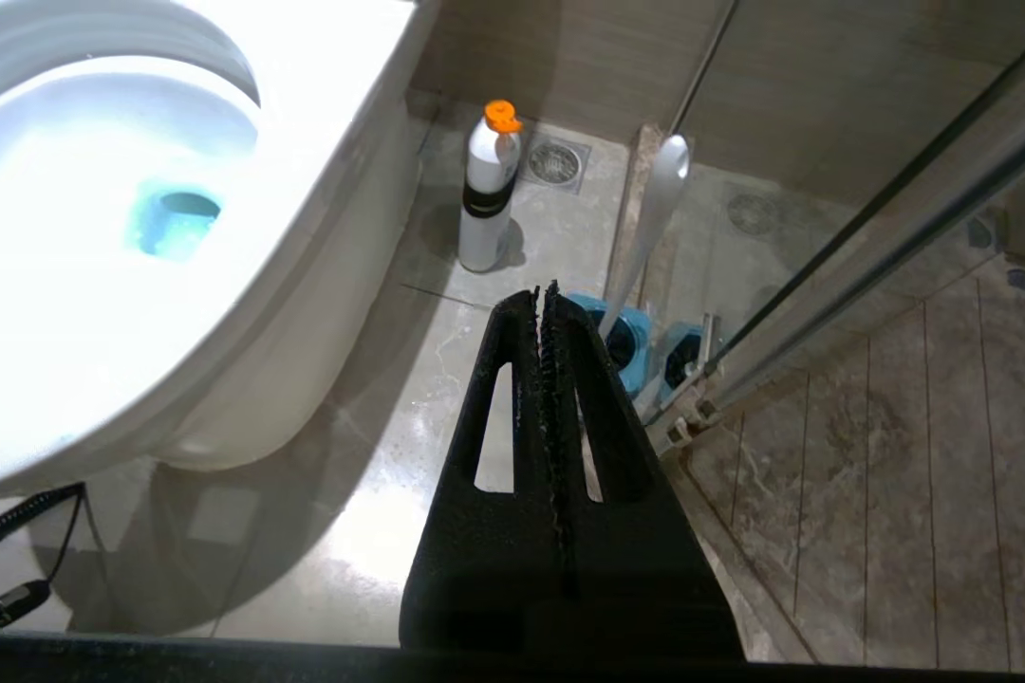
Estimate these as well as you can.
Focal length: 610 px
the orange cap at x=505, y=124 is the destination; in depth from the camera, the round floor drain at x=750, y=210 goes closer
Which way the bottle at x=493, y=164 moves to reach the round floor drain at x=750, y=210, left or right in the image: right.
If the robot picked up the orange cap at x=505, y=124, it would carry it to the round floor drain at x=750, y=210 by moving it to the right in the frame.
